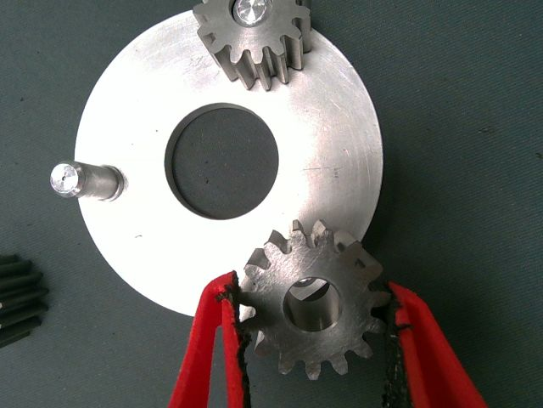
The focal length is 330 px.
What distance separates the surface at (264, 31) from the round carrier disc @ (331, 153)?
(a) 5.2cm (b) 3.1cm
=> (a) 5.2cm
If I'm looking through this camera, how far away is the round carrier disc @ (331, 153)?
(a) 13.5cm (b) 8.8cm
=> (a) 13.5cm
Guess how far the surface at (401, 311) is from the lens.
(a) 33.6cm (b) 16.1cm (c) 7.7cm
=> (c) 7.7cm
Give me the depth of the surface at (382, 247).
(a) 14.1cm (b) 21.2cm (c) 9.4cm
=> (a) 14.1cm
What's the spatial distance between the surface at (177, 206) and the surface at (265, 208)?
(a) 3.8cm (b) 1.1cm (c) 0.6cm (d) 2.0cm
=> (a) 3.8cm
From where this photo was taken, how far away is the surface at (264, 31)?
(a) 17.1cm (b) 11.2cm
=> (b) 11.2cm
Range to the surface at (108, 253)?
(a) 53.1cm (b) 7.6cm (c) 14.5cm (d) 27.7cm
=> (c) 14.5cm
